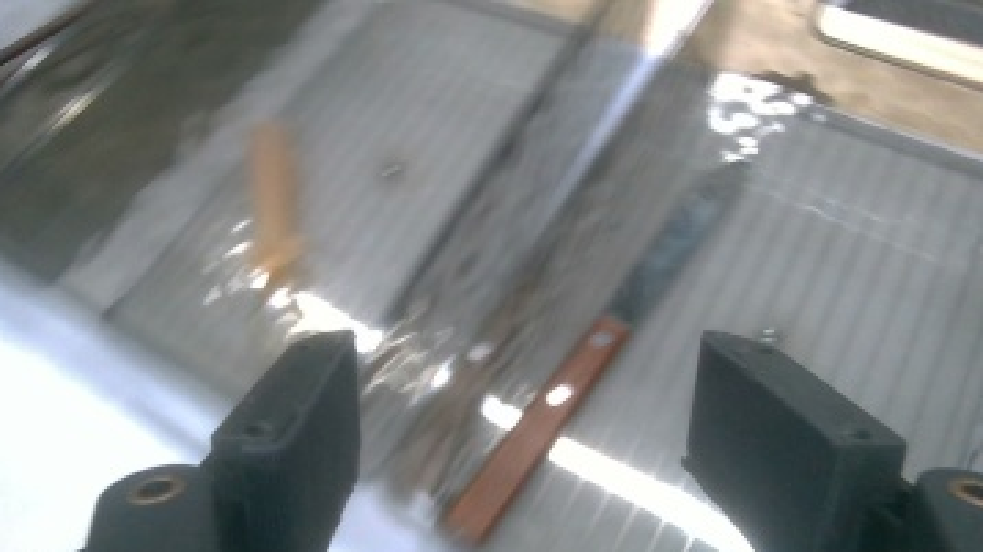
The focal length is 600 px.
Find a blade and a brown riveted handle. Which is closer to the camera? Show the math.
Blade: at (704, 207), depth ≈ 25.9 cm
Brown riveted handle: at (479, 509), depth ≈ 20.7 cm
Compare the depths: 20.7 < 25.9
Answer: brown riveted handle
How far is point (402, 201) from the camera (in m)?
0.275
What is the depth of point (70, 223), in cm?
24.7
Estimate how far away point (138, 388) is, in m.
0.248
